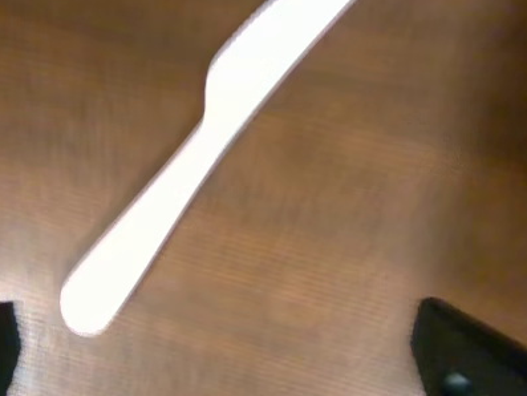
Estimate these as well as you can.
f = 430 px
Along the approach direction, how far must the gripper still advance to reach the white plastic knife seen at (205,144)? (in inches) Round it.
3
